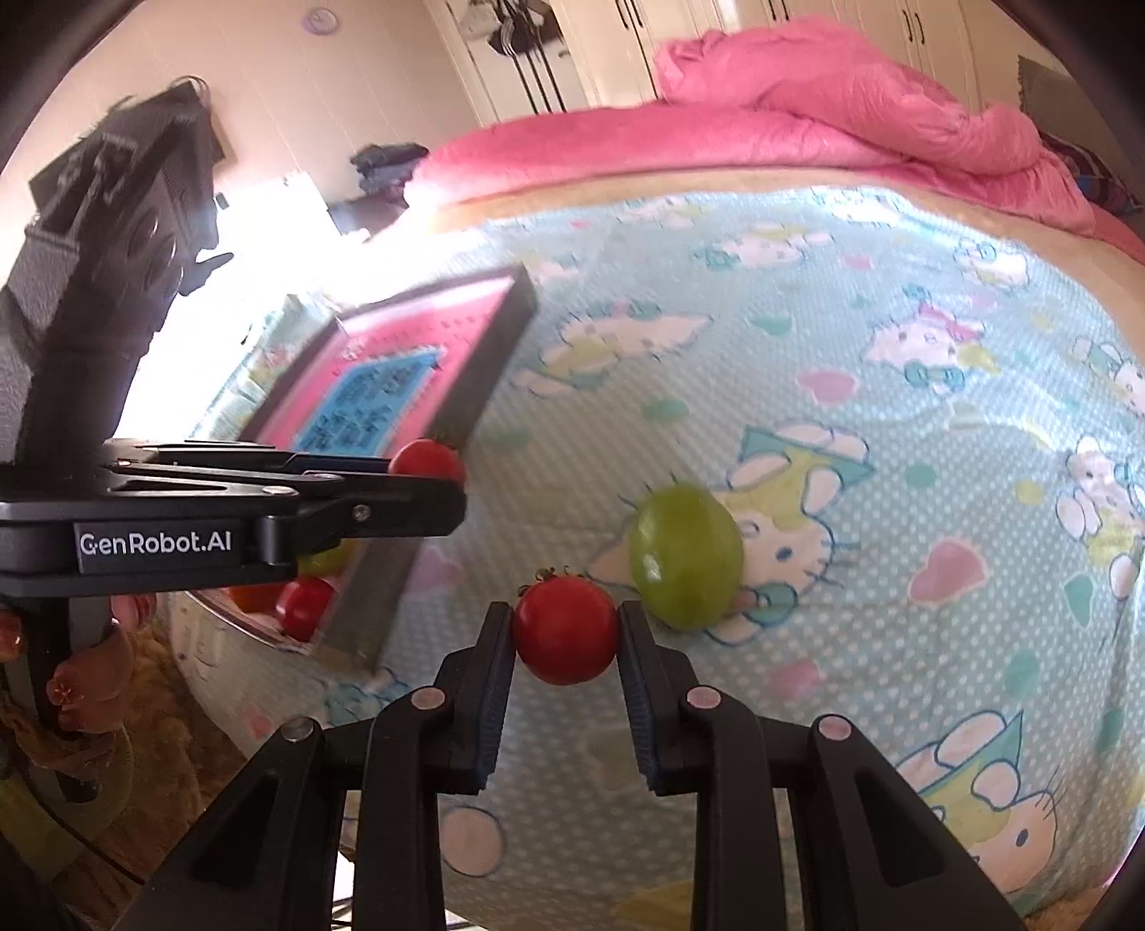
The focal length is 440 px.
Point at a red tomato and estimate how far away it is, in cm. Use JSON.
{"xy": [566, 625], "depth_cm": 10.6}
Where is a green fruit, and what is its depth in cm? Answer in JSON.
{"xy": [685, 544], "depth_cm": 14.4}
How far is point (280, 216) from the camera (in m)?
1.042
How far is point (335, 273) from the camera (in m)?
0.608
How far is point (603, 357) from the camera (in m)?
0.258
